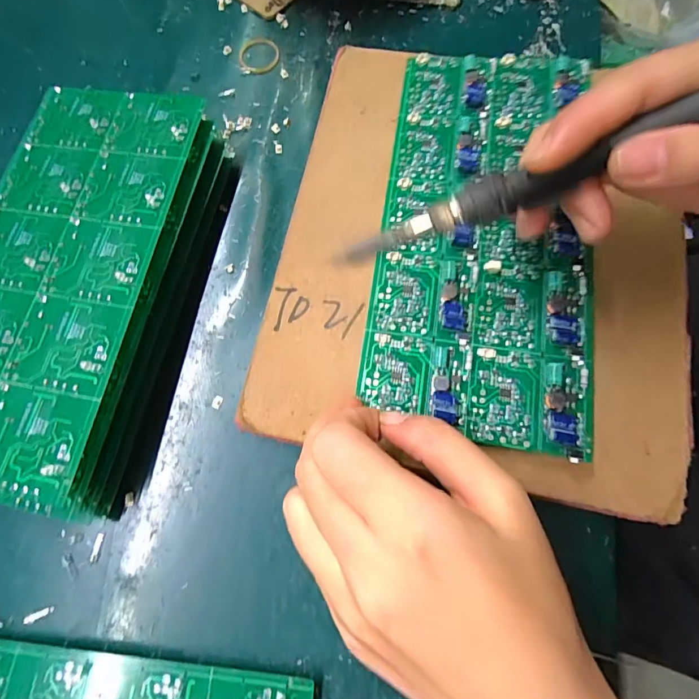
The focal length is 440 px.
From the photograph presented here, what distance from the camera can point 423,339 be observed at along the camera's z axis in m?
0.224

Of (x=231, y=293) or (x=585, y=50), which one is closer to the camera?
(x=231, y=293)

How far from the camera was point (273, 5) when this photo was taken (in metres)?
0.307

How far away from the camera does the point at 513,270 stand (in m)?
0.225

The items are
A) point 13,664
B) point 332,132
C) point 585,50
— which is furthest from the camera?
point 585,50

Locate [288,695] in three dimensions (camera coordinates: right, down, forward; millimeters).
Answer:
(-27, 145, 208)

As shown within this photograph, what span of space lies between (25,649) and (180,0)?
429 millimetres

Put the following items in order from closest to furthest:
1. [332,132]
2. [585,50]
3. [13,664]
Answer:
[13,664] → [332,132] → [585,50]

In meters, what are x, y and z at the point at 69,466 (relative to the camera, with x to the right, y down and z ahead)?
(-0.122, 0.050, 0.191)

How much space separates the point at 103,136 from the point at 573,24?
33.4cm

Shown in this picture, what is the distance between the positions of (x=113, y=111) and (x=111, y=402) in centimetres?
17.4

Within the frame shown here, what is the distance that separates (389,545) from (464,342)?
0.109 meters

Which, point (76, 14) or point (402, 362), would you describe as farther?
point (76, 14)

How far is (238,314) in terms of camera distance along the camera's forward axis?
252mm

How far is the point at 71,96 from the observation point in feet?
0.805

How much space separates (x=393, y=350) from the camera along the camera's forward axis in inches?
8.83

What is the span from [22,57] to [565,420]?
1.453 feet

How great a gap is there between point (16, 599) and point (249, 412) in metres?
0.142

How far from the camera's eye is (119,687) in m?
0.208

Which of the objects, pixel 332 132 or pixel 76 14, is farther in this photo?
pixel 76 14

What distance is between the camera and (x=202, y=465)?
0.235 m

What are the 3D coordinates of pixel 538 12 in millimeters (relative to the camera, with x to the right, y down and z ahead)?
(140, -250, 302)

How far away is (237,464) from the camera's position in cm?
23.5
